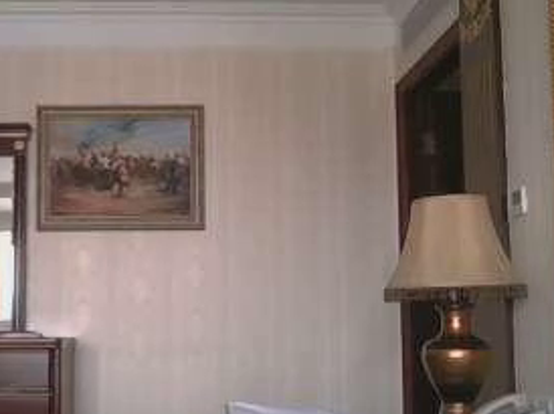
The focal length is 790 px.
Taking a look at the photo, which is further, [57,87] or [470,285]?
[57,87]

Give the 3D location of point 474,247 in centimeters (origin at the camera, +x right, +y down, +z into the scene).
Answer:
(58.9, 12.5, 248.4)

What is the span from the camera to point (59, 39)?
3784 mm

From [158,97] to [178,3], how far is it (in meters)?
0.47

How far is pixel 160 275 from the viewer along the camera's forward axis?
3.68 metres

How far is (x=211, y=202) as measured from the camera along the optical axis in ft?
12.37

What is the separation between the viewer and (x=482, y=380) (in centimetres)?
246.9

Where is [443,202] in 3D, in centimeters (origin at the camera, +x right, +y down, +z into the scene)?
(51.0, -1.0, 254.7)

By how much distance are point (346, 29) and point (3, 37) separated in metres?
1.67

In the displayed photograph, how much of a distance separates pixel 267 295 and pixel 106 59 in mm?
1376

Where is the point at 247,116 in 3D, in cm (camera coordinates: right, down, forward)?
(-14.9, -43.6, 386.5)

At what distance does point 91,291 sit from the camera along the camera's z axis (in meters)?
3.62

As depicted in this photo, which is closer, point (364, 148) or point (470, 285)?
point (470, 285)

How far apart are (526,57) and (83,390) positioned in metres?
2.31

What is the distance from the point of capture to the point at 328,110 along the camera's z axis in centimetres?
392.7

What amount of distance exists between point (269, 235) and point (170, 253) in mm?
478

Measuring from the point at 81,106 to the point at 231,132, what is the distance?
0.72m

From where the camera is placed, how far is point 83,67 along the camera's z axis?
148.82 inches

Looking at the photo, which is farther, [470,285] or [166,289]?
[166,289]

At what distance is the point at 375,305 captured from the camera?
380.4 centimetres

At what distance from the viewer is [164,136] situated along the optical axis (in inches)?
148.86
